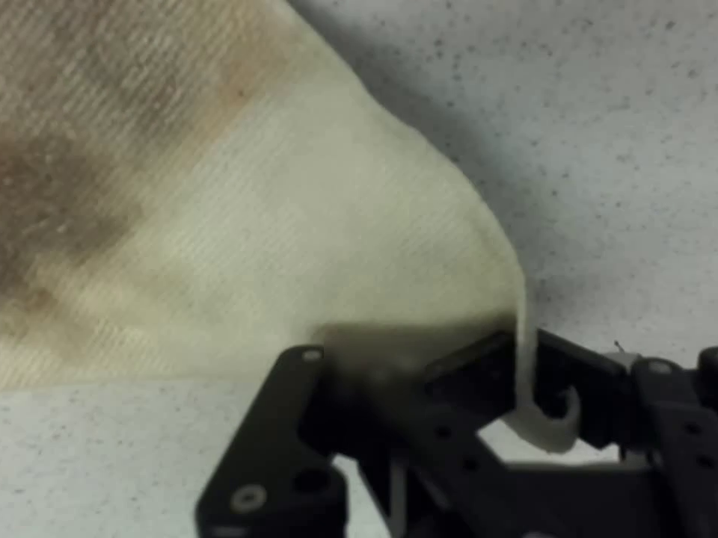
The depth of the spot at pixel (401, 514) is 0.10m.
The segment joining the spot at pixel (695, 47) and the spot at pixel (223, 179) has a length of 0.14m.
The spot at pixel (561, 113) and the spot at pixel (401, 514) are 0.12m apart.
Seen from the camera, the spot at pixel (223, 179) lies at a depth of 0.15m.
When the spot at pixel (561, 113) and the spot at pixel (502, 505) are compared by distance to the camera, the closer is the spot at pixel (502, 505).
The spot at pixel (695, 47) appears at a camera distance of 0.16m.
